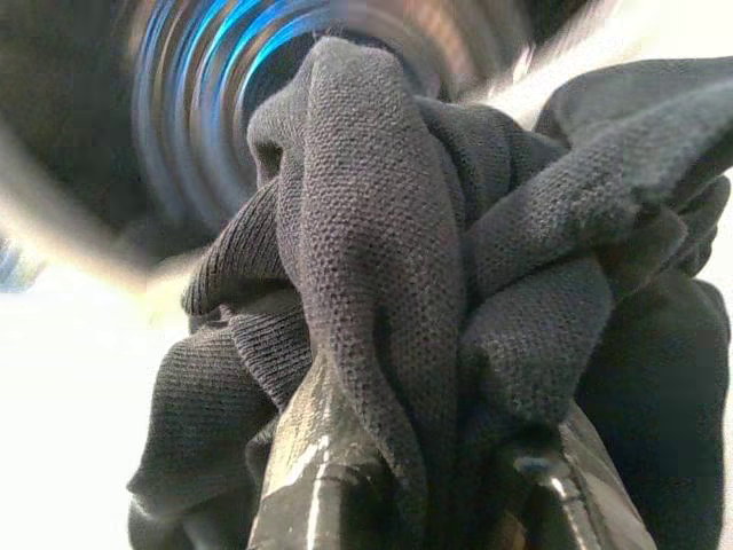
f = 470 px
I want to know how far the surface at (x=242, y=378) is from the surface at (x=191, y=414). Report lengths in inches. 0.5 inches
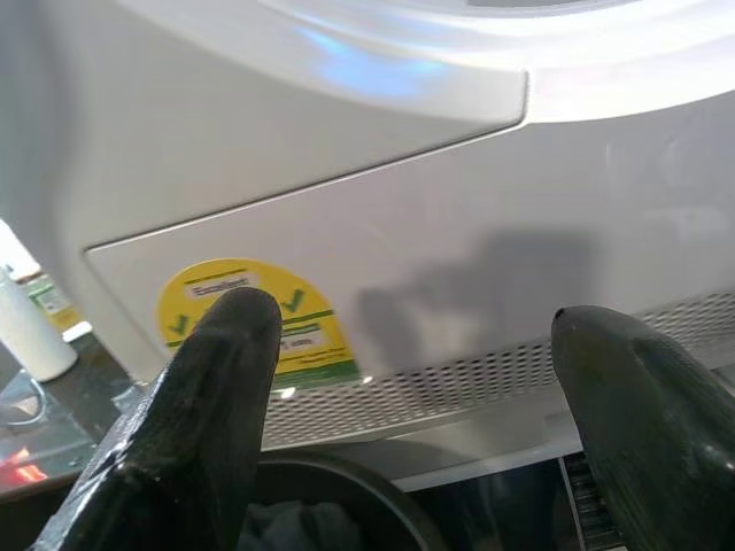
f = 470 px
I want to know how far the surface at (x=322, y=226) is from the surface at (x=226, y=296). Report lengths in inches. 3.8 inches
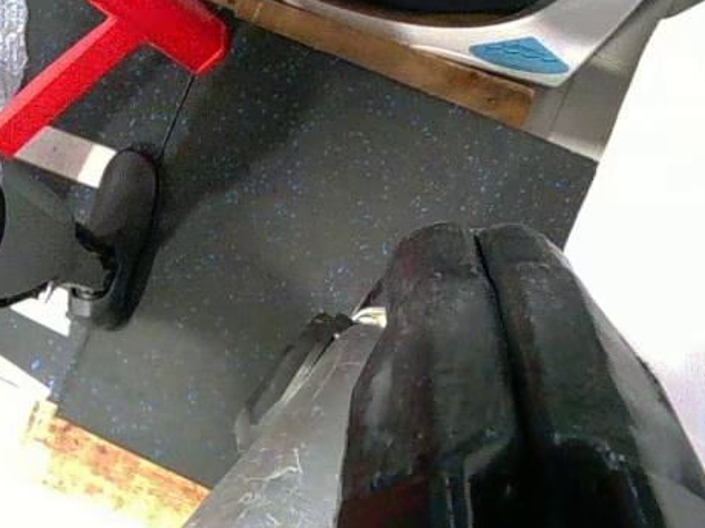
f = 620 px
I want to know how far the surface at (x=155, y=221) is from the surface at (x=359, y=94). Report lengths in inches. 10.3 inches
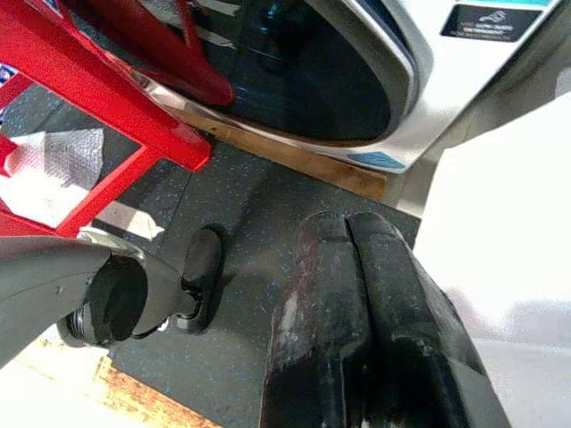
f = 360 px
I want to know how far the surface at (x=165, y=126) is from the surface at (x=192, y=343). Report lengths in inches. 15.3 inches
